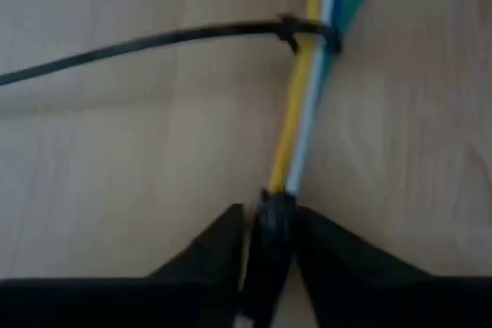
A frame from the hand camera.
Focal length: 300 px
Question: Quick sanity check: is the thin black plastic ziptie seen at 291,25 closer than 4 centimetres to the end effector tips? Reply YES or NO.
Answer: NO

